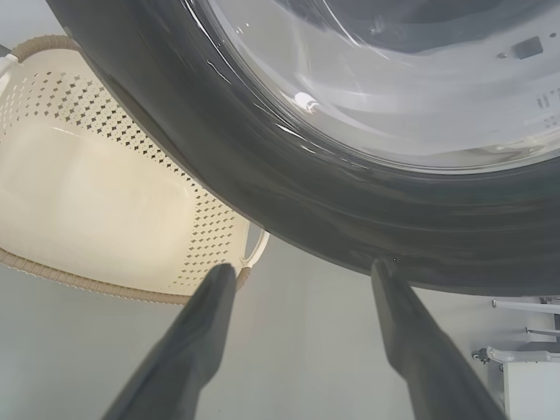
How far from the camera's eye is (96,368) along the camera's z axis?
0.421 metres

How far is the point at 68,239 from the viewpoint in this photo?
1.458 feet

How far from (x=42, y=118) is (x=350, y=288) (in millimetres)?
612

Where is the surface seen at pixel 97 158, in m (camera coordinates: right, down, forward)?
(-0.238, -0.068, 0.483)

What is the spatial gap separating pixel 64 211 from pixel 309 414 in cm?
49.5

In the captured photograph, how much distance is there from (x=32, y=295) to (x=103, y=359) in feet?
0.349

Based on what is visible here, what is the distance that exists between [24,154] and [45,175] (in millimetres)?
33

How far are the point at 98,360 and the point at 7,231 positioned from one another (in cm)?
17.6

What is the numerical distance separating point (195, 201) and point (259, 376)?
0.293 metres

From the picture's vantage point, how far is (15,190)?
1.363 feet

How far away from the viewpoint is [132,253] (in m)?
0.496

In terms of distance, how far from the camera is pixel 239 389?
0.530 m

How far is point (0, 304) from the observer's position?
381 mm

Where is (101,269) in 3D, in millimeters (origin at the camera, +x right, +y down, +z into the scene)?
(-222, 75, 461)

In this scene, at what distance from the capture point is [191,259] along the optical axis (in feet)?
1.724

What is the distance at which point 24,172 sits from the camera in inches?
16.61

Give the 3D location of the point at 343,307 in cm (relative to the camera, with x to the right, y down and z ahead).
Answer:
(13.6, 20.4, 72.7)

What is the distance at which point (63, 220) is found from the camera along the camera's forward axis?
44.7 cm
